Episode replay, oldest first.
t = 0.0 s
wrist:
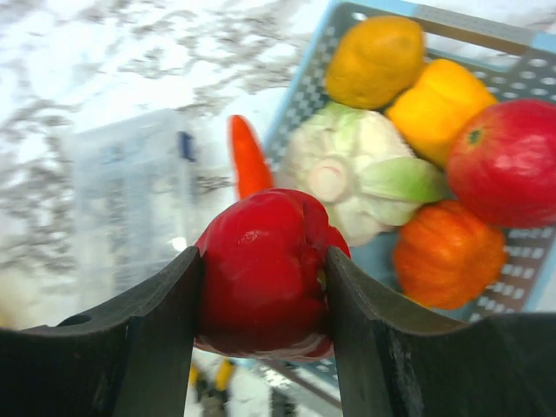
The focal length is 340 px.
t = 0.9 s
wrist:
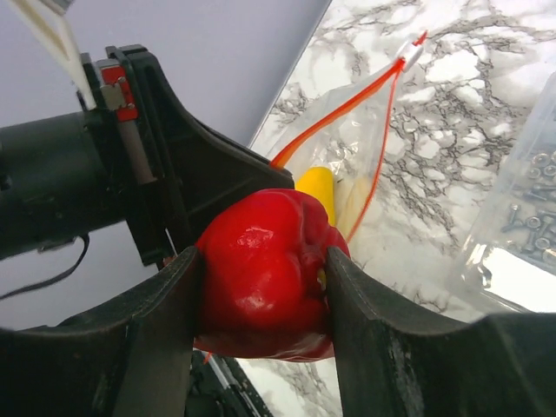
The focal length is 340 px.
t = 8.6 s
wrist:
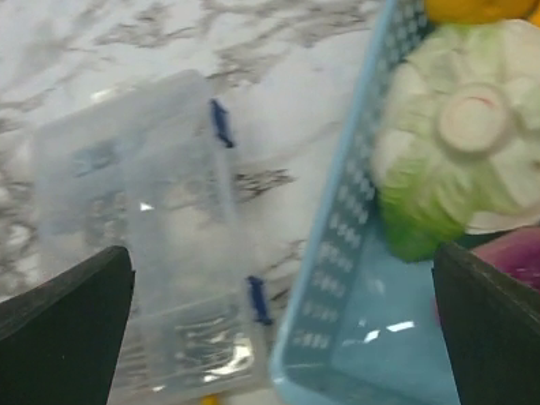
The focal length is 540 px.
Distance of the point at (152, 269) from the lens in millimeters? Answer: about 368 mm
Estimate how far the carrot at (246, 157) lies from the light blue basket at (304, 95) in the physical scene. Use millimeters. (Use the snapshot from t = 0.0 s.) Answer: about 91 mm
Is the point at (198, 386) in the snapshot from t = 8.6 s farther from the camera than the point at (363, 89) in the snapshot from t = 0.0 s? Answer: yes
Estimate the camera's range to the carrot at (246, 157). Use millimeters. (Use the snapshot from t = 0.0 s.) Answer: about 229 mm
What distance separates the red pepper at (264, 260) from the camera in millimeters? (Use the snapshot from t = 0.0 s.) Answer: about 120 mm
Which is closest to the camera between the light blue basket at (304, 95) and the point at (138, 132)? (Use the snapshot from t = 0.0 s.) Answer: the light blue basket at (304, 95)
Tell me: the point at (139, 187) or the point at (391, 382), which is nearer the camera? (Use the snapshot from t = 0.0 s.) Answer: the point at (391, 382)
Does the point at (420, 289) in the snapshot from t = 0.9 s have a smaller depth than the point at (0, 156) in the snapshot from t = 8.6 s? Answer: yes
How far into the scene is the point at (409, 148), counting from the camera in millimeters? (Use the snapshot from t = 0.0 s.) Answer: about 268 mm
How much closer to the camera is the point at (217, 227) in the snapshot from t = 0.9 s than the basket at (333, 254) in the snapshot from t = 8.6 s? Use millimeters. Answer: 141 mm
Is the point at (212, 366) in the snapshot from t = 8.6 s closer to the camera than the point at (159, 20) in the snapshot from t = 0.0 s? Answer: yes
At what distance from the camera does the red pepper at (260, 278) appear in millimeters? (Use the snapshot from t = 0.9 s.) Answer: about 117 mm
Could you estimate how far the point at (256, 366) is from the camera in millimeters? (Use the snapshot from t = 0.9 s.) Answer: about 444 mm
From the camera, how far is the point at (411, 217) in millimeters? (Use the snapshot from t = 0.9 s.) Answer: about 361 mm
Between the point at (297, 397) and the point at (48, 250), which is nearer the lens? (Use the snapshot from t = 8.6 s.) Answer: the point at (297, 397)
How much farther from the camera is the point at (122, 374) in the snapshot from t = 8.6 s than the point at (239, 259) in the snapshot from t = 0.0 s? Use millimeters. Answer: 231 mm
